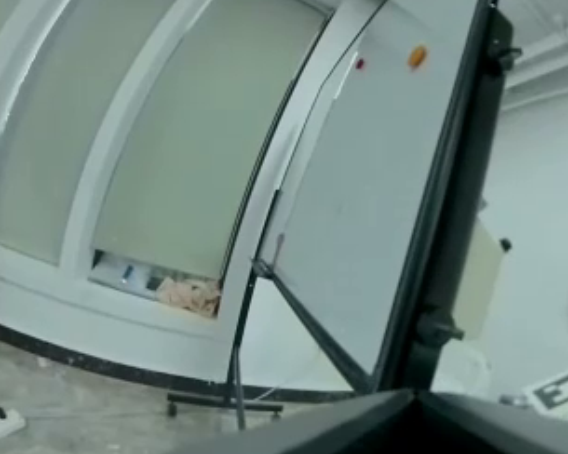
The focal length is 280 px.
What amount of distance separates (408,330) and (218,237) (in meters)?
1.434

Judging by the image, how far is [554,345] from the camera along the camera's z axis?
2.744 ft

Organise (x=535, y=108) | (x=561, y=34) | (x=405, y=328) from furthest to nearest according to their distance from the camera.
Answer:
1. (x=535, y=108)
2. (x=561, y=34)
3. (x=405, y=328)

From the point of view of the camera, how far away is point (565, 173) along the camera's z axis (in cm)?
103.8

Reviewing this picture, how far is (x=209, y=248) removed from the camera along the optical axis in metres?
1.501

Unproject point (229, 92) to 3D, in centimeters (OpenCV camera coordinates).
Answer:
(-32.2, -71.9, 155.2)

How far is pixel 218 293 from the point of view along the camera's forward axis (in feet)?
4.776

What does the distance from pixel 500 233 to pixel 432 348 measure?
178.1cm

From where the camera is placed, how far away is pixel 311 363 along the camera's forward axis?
148.2 cm

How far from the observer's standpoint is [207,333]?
1392 mm

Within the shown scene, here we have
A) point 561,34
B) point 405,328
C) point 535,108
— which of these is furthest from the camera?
point 535,108

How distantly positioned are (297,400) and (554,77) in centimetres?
266.2

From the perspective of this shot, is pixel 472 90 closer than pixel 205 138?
Yes

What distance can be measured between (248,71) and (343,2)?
79.5 cm

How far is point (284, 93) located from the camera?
160.5 cm

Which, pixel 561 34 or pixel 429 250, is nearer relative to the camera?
pixel 429 250

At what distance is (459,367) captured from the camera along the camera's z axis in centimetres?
110.3

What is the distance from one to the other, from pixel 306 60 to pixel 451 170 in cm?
176.2

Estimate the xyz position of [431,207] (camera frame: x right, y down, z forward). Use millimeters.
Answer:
(79, -12, 139)

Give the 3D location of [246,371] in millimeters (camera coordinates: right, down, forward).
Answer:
(-231, 729, 1412)

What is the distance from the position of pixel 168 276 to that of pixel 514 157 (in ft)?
7.273

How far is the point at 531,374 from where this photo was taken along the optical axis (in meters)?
0.897
